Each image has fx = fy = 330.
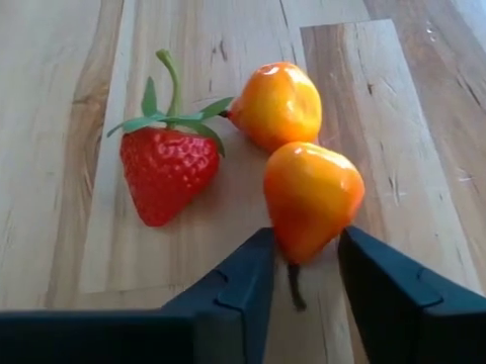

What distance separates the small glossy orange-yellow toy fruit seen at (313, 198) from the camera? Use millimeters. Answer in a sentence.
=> It's about 85 mm away.
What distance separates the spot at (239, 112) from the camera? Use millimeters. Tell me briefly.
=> Approximately 108 mm.
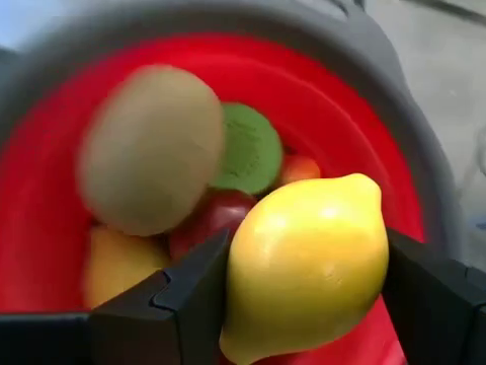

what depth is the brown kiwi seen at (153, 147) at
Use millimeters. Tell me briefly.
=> 125 mm from the camera.
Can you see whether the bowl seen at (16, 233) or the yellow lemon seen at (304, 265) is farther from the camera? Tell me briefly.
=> Farther: the bowl
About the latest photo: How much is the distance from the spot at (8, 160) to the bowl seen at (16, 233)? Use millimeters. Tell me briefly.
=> 27 mm
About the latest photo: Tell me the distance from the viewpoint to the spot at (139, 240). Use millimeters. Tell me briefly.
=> Estimated at 147 mm.
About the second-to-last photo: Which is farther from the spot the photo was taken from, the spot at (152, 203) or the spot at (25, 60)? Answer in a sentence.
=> I think the spot at (25, 60).
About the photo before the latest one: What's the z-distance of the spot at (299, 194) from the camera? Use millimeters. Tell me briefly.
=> Around 86 mm.
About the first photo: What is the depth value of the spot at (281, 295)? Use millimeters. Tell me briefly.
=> Estimated at 94 mm.
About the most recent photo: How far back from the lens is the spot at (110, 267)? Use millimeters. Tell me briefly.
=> 143 mm.
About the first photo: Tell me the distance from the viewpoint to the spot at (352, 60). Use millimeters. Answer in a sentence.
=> I'd estimate 130 mm.
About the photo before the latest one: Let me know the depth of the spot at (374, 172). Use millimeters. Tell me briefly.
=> Around 110 mm.
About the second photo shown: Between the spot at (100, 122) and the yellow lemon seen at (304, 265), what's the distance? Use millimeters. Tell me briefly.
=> Close to 96 mm.
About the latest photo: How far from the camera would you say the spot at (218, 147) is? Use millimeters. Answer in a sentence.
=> The spot at (218, 147) sits about 133 mm away.
